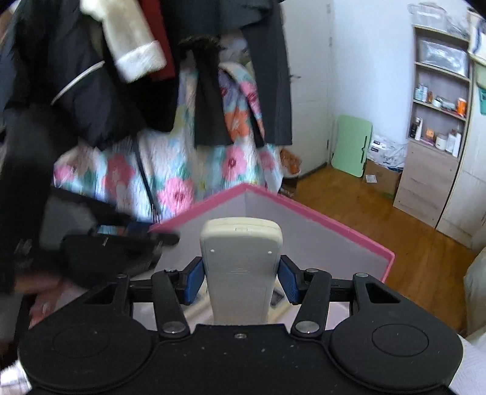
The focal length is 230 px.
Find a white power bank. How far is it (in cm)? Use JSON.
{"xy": [240, 250], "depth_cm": 11.6}
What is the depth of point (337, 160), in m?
2.29
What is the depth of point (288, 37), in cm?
129.0
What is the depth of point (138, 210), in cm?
86.4
